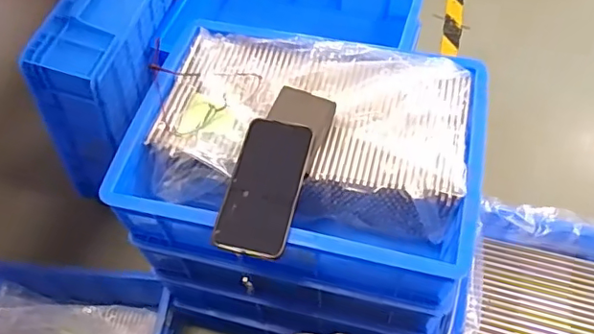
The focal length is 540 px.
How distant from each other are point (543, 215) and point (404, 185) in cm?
29.8

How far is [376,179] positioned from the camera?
615 mm

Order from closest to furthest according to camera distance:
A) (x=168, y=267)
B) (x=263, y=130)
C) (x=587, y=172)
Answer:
(x=263, y=130) → (x=168, y=267) → (x=587, y=172)

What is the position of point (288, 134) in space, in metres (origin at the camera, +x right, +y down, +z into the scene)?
(-0.009, -0.036, 0.601)

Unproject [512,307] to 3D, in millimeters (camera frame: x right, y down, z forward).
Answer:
(315, 205, 787)

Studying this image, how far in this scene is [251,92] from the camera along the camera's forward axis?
2.246 feet

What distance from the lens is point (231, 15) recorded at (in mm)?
1075

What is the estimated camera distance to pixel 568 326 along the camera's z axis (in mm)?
746

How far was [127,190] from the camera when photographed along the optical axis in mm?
638

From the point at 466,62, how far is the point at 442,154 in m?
0.138

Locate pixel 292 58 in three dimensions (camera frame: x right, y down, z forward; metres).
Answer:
(-0.006, -0.142, 0.702)

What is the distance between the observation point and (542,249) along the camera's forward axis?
0.811m

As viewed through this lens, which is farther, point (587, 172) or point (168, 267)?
point (587, 172)

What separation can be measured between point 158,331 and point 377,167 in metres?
0.419

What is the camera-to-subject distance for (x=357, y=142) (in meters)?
0.645

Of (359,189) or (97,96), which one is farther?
(97,96)

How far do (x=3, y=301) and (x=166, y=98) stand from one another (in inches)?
17.86

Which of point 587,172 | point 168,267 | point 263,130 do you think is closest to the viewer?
point 263,130

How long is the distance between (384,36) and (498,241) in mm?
434

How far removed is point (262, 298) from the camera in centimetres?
75.2

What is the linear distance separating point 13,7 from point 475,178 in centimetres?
153.4

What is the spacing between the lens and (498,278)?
0.807 metres

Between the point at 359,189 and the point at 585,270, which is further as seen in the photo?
the point at 585,270
